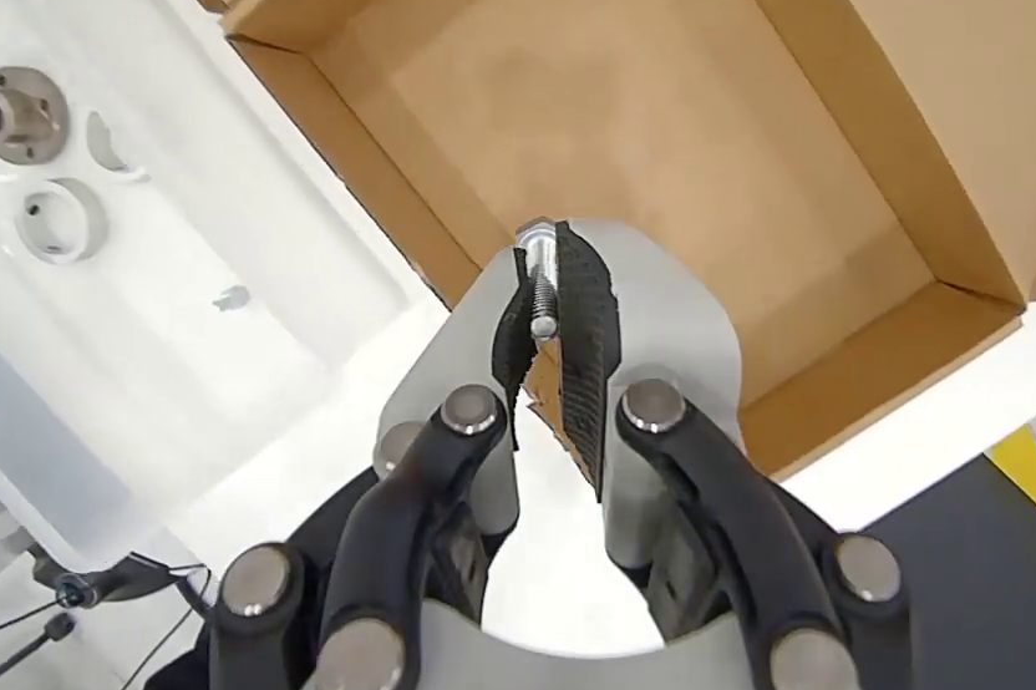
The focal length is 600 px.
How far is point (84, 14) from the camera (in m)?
0.31
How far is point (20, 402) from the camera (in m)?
0.38
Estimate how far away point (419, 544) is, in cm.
7.0
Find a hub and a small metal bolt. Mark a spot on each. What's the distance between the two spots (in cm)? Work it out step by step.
Hub: at (14, 116), depth: about 31.0 cm
Small metal bolt: at (541, 274), depth: about 12.6 cm
Offset across the image: about 31.2 cm
Depth offset = 31.0 - 12.6 = 18.4 cm
Total distance = sqrt(offset across the image^2 + depth offset^2) = sqrt(31.2^2 + 18.4^2) = 36.2 cm
